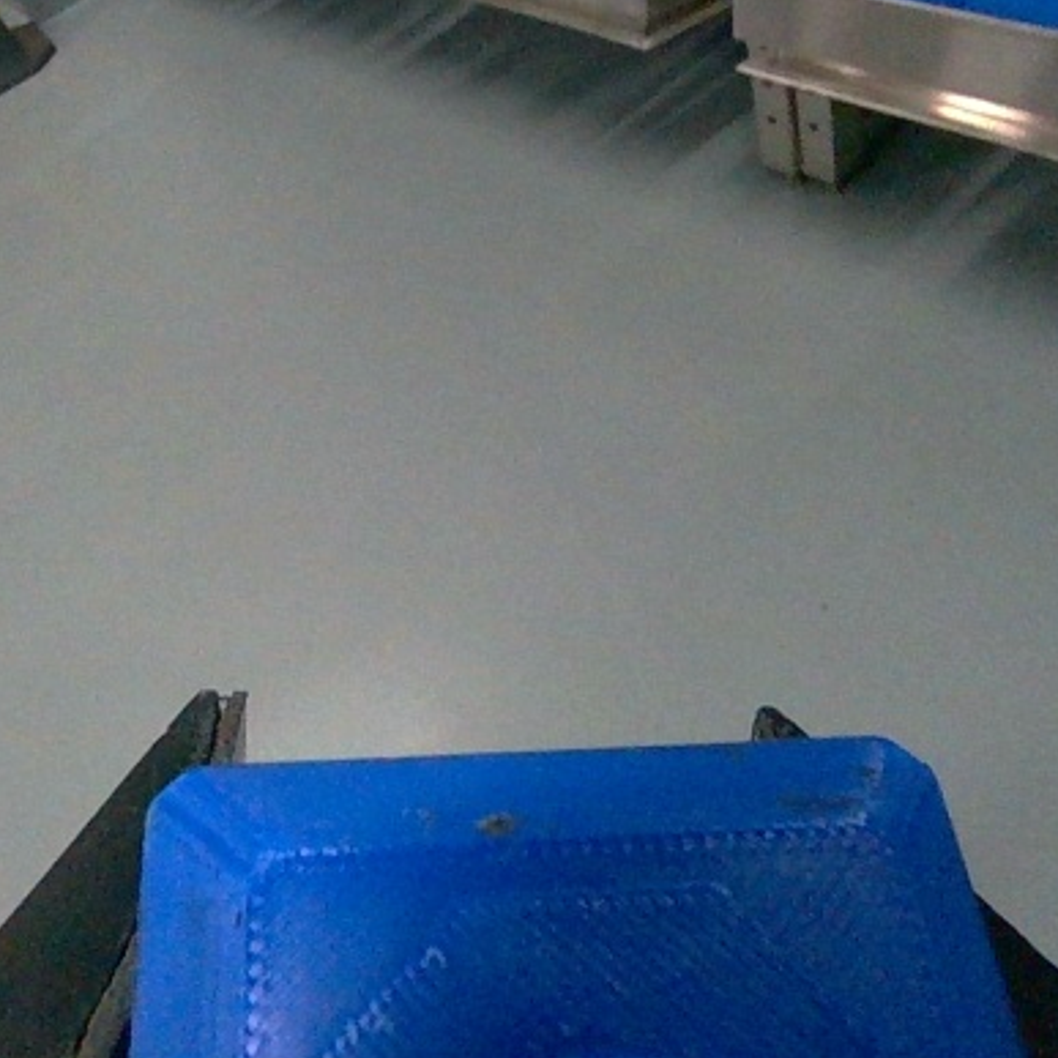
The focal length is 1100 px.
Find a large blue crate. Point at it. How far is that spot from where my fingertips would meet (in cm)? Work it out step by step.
Where the fingertips would meet: at (501, 708), depth: about 10.0 cm
Large blue crate: at (725, 914), depth: about 6.2 cm
Ahead = object depth - fingertip depth = 6.2 - 10.0 = -3.8 cm
Right of the fingertips: about 0.9 cm
Down from the fingertips: about 0.3 cm
Straight-line distance = sqrt(ahead^2 + right^2 + down^2) = sqrt((-3.8)^2 + 0.9^2 + 0.3^2) = 3.9 cm
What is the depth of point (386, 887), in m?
0.062
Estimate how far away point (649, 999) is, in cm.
6.0
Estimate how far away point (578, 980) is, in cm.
6.0
